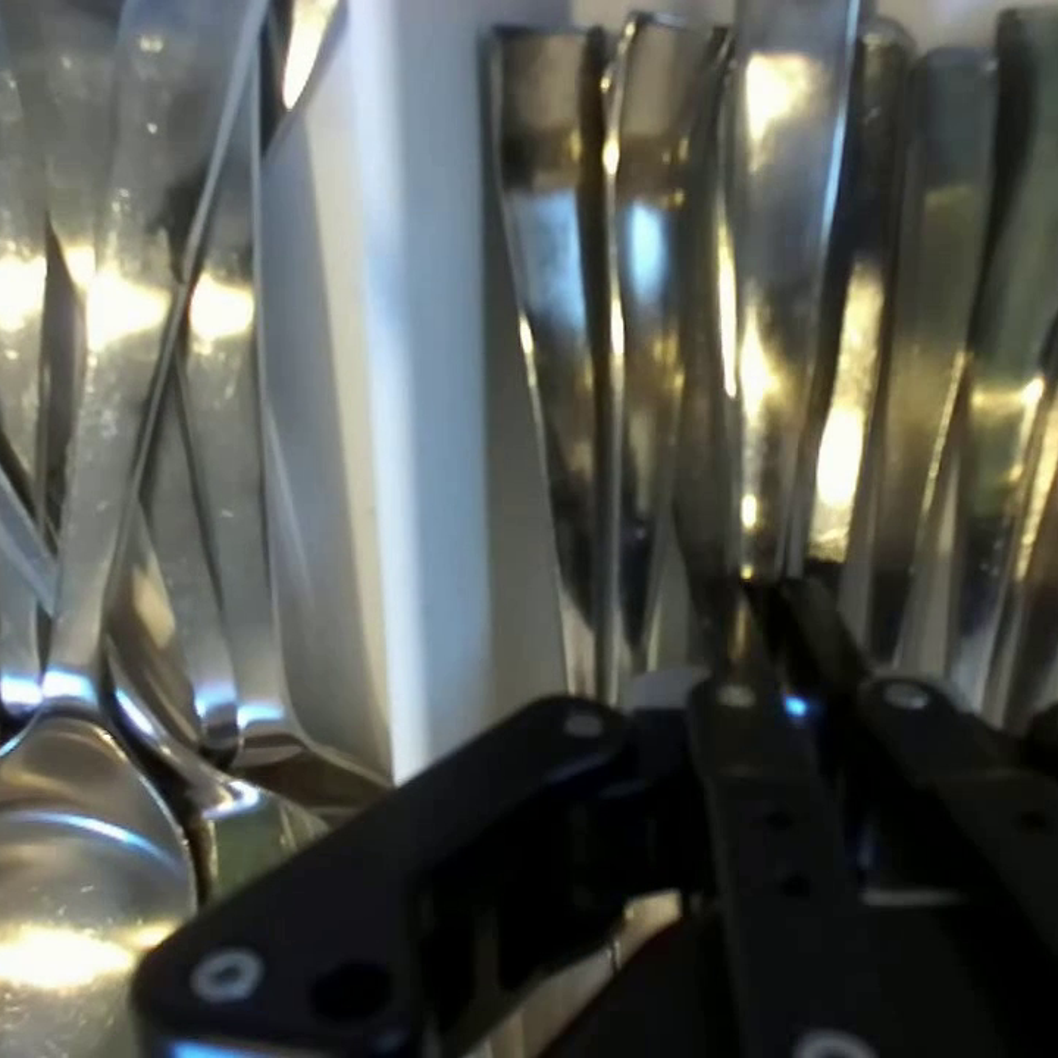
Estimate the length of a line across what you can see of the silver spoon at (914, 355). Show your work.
Real size: about 1.2 cm
Edges: (886, 353), (964, 361)
Size in pixels = sqrt((964 - 886)^2 + (361 - 353)^2) = 78 px
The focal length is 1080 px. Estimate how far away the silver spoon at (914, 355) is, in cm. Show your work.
Distance from the camera = focal length * real size / size in pixels = 1080 * 1.2 / 78 = 16.6 cm
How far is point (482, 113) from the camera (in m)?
0.158
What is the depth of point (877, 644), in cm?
17.7
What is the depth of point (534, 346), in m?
0.167
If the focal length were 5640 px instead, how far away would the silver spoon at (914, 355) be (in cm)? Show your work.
Distance from the camera = focal length * real size / size in pixels = 5640 * 1.2 / 78 = 86.8 cm
